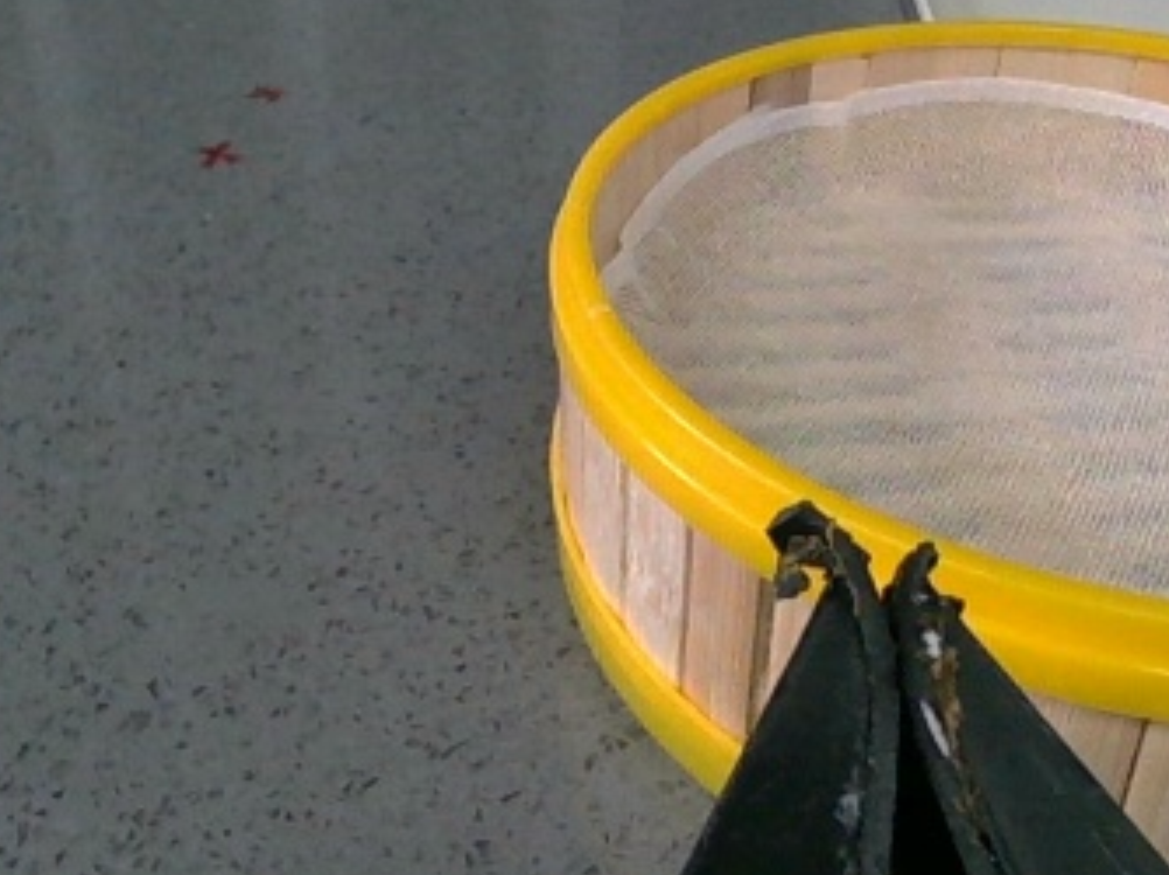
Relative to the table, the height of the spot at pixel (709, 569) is 4.6 cm.
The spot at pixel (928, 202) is 3.1 cm above the table.
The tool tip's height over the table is 10.9 cm.
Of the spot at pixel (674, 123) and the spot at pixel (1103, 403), the spot at pixel (674, 123) is higher.
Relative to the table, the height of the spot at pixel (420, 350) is 0.0 cm.
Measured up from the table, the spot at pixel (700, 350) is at 2.9 cm.
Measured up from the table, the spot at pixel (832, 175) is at 3.6 cm.
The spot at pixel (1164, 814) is 3.3 cm above the table.
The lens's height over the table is 18.0 cm.
